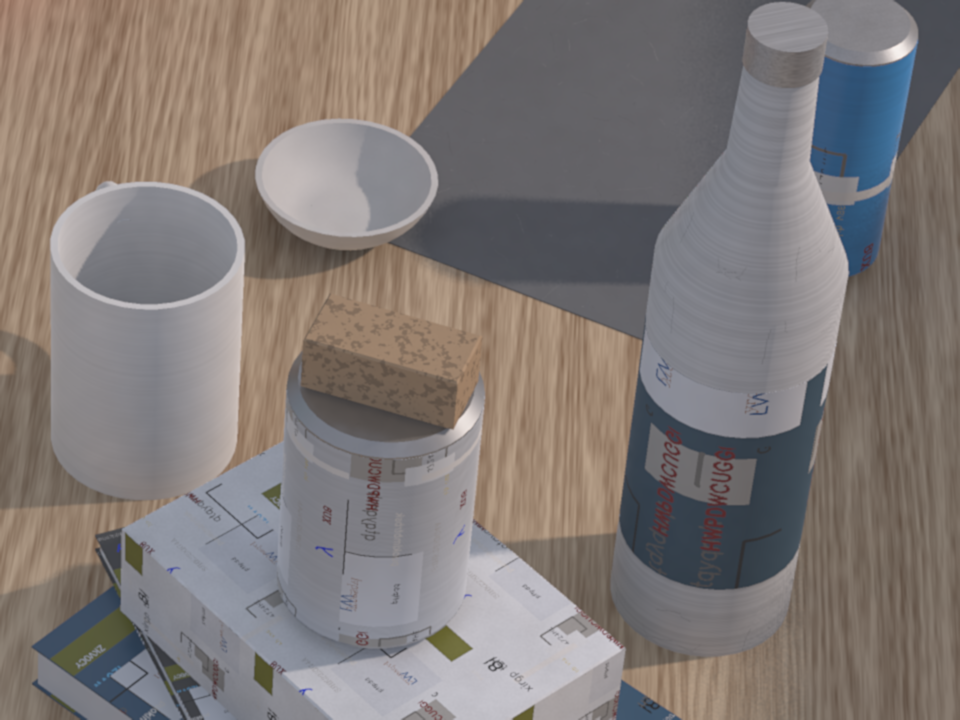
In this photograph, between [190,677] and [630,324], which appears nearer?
[190,677]

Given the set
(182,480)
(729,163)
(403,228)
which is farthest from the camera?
(403,228)

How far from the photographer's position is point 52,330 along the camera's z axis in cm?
165.7

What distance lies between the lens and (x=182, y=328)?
5.320 ft

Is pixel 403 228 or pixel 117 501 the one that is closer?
pixel 117 501

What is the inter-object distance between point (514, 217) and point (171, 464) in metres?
0.25

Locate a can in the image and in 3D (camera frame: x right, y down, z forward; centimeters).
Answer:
(374, 517), at (-3.9, 5.8, 146.7)

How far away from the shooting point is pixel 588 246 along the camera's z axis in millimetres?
1825

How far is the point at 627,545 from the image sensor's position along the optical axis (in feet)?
5.34

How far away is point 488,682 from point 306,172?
395 mm

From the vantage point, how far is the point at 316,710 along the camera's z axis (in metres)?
1.50

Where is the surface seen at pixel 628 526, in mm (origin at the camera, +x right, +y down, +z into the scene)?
(61, 68, 1622)

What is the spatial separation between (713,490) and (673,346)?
0.07 meters

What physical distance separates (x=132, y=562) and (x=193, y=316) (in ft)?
0.38

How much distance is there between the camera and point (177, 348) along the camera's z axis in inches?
64.10

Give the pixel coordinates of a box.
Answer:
[391,361]

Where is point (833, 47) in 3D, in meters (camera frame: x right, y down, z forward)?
(0.155, -0.137, 1.730)

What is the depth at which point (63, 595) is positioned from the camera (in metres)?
1.64

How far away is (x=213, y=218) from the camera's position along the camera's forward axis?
5.460 feet
